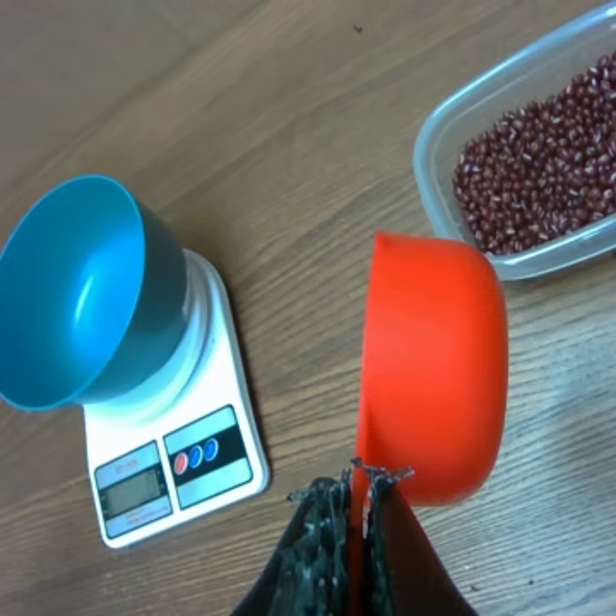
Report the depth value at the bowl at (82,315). 17.6 inches.
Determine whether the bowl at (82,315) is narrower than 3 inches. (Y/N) N.
